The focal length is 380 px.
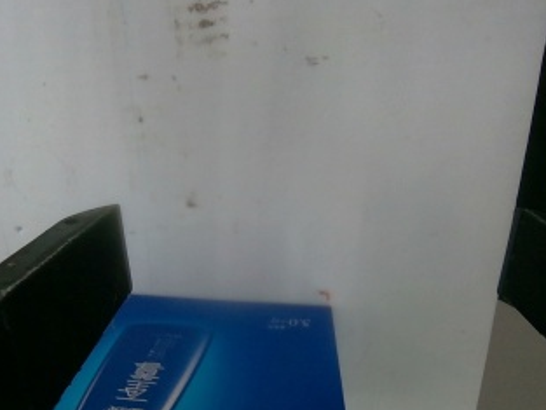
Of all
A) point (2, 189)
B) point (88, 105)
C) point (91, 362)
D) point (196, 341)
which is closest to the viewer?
point (91, 362)

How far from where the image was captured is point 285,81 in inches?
10.96

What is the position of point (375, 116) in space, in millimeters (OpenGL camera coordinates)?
(76, 66, -281)

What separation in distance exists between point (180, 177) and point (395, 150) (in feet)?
0.553

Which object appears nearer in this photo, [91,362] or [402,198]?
[91,362]

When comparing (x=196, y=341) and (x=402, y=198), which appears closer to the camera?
(x=196, y=341)

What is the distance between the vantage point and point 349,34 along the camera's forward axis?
0.267 metres

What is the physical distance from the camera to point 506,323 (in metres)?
0.319

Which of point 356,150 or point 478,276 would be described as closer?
point 356,150

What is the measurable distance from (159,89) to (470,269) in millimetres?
285

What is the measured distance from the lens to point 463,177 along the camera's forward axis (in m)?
0.289

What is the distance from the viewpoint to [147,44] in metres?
0.278

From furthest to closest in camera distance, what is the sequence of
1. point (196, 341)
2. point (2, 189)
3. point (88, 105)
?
point (2, 189) → point (88, 105) → point (196, 341)

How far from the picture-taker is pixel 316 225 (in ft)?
1.006

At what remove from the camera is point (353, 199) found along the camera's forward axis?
29.9 centimetres

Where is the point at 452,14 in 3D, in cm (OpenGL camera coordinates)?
(12.4, 13.1, -25.9)

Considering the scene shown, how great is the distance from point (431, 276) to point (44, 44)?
1.159 feet

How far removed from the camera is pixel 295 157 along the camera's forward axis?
293 millimetres

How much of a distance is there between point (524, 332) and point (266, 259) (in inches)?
9.06

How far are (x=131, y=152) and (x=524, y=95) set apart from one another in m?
0.298

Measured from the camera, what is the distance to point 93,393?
0.716ft

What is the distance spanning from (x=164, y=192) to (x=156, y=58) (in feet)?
0.336

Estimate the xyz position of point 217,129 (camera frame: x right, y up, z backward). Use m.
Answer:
(-0.043, 0.058, -0.291)
